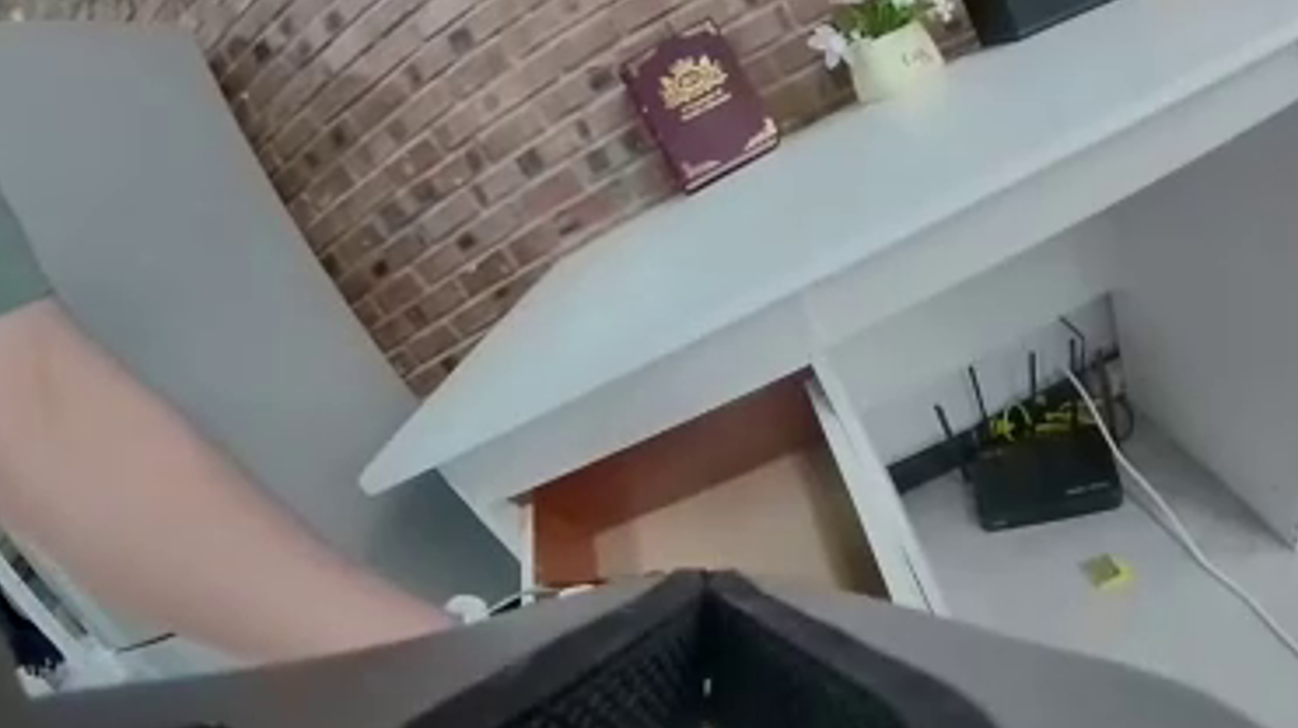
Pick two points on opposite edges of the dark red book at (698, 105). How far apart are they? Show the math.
Real span: about 15.1 cm
Endpoints: (652, 131), (744, 81)
Apparent span = sqrt((744 - 652)^2 + (131 - 81)^2) = 105 px
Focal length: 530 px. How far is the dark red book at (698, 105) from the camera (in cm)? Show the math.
Depth = focal length * real span / apparent span = 530 * 15.1 / 105 = 76.2 cm
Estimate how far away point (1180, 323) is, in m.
0.644
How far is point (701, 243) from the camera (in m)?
0.454
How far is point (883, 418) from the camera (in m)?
0.946
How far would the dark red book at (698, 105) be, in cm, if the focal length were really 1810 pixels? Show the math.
Depth = focal length * real span / apparent span = 1810 * 15.1 / 105 = 260.3 cm
